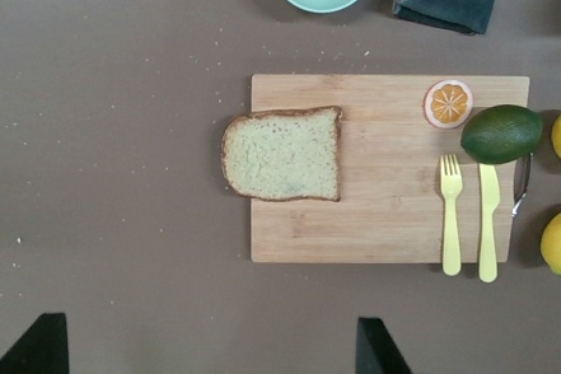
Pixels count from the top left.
remaining fingertip advance to the bread = 422 mm
TCP aim correction toward the bread = right by 52 mm, up by 7 mm
